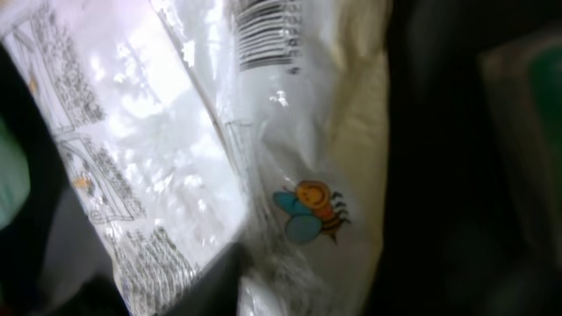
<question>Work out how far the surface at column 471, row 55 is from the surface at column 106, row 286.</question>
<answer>18.1 centimeters</answer>
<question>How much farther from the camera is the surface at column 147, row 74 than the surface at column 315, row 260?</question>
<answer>2.2 centimeters</answer>
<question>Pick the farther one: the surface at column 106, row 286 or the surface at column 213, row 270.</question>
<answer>the surface at column 106, row 286</answer>
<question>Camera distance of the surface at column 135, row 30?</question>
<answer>10.1 centimeters</answer>
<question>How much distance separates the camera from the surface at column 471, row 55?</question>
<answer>9.1 centimeters</answer>
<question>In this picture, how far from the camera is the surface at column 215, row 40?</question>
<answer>8.9 centimeters</answer>
